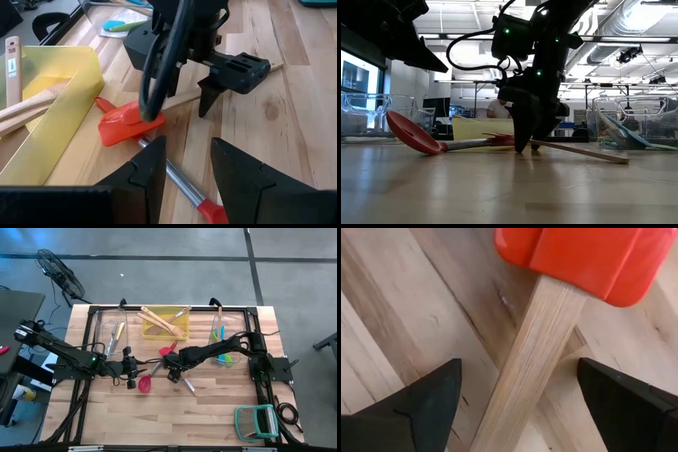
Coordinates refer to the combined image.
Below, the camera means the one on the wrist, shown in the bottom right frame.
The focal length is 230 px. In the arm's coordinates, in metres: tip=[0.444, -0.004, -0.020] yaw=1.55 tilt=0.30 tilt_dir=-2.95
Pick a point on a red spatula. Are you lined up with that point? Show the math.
Red spatula: at (589, 241)
Spot straight below the gripper: (524, 366)
Gap right in the image ≈ 0.016 m
Gap up in the image ≈ 0.045 m
Image right, in the arm's axes = (cos(yaw), sin(yaw)) = (cos(1.55), sin(1.55)) = (0.021, 1.000)
Image up, in the arm's axes = (-sin(yaw), cos(yaw)) = (-1.000, 0.021)
Move = gap right * image right + gap up * image up = 0.016 * (0.021, 1.000) + 0.045 * (-1.000, 0.021) = (-0.045, 0.017) m
Target = tip + move = (0.444, -0.004) + (-0.045, 0.017) = (0.399, 0.013) m
Distance to move = sqrt((-0.045)^2 + 0.017^2) = 0.048 m
Lined up (within 0.02 m)? 0.048 >= 0.02, so no
